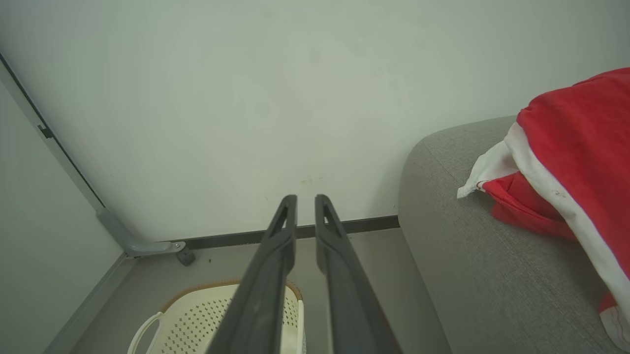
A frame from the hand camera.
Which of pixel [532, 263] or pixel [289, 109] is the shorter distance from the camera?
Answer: pixel [532, 263]
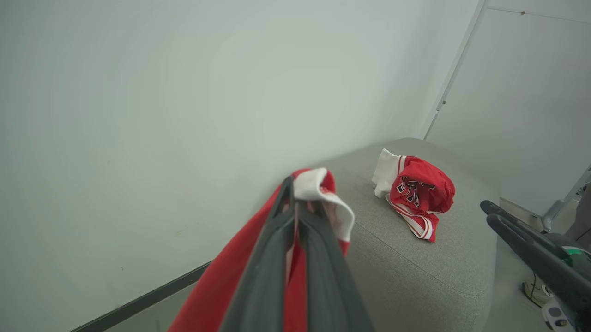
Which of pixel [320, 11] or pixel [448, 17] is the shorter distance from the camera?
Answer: pixel [320, 11]
